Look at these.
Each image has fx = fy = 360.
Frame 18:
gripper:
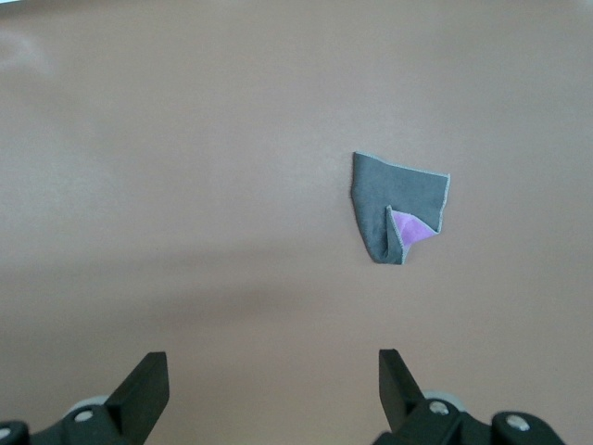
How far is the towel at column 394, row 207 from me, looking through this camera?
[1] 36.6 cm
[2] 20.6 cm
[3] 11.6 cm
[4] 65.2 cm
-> [4]
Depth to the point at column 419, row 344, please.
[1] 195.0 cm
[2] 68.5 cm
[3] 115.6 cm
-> [2]
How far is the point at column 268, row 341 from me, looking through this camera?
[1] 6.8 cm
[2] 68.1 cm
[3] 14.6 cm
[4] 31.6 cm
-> [2]
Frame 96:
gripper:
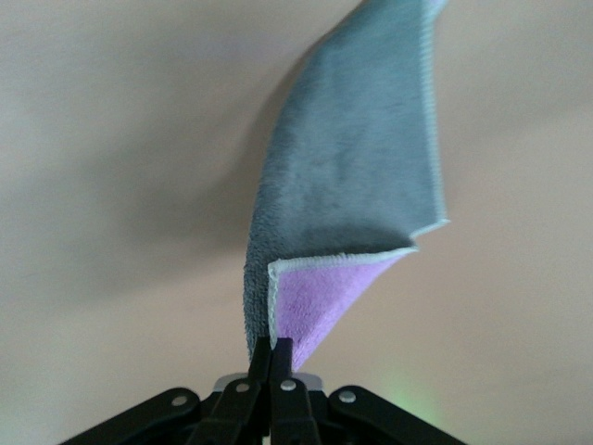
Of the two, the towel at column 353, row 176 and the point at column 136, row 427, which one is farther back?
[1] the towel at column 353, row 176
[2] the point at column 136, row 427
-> [1]
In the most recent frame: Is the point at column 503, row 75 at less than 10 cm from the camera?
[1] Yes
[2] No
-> [2]
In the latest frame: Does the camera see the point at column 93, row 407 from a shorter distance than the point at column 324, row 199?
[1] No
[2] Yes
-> [1]
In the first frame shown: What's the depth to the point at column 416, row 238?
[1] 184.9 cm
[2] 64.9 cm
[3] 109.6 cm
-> [2]
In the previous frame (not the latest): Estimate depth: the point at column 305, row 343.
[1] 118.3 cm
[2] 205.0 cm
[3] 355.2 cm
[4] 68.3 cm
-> [4]
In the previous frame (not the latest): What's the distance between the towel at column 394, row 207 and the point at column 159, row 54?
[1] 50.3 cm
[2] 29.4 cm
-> [1]
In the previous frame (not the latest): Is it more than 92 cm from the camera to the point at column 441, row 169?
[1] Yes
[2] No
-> [2]
